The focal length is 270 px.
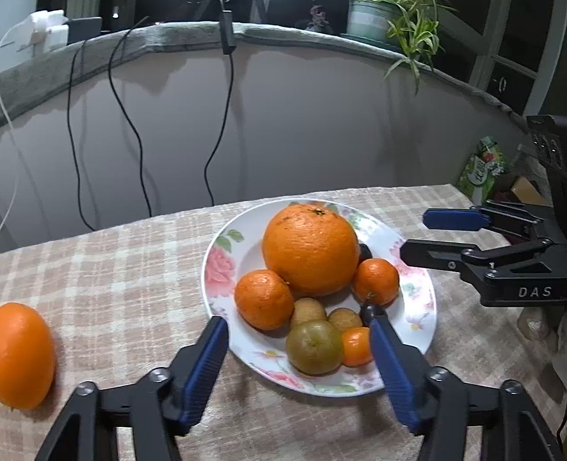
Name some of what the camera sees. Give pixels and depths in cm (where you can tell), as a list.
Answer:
- lone orange (16, 355)
- green carton (481, 169): 65.0 cm
- potted plant (389, 14)
- green-brown fruit (314, 347): 13.7 cm
- floral plate (216, 266): 19.2 cm

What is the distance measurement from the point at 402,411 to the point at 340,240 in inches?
5.17

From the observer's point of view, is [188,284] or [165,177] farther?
[165,177]

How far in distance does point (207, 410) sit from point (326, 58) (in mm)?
484

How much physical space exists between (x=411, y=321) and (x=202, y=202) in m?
0.415

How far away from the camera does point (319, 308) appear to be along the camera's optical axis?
17.6 cm

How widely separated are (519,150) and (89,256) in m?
1.309

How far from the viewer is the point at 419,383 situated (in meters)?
0.063

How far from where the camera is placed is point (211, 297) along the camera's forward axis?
167mm

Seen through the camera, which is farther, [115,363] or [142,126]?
[142,126]

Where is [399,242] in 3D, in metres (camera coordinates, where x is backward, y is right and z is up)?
(-0.234, 0.107, -0.010)

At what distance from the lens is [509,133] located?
68.9 cm

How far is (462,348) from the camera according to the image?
0.185 metres

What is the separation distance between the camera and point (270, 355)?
151mm

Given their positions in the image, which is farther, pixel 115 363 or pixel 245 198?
pixel 245 198

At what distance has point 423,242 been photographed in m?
0.160

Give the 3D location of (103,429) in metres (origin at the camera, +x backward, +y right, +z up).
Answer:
(-0.051, -0.056, -0.057)

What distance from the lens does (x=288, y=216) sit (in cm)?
19.5
